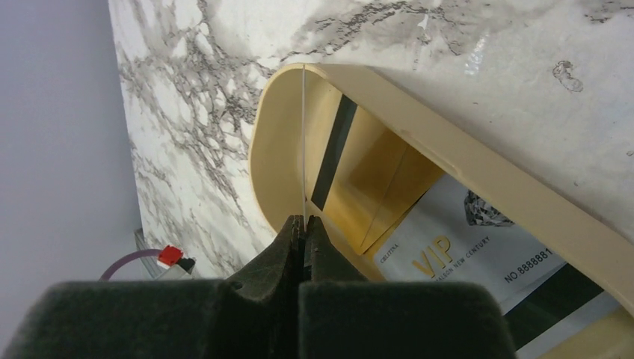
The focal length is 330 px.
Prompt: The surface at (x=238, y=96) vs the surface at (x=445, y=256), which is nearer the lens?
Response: surface at (x=445, y=256)

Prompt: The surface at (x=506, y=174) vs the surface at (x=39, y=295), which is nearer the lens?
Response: surface at (x=506, y=174)

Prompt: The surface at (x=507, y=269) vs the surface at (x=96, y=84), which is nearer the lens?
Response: surface at (x=507, y=269)

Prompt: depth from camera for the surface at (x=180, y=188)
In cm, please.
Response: 42.8

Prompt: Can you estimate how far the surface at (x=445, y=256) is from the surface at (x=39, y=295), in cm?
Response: 79.2

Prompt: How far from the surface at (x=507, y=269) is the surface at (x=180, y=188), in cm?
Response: 39.6

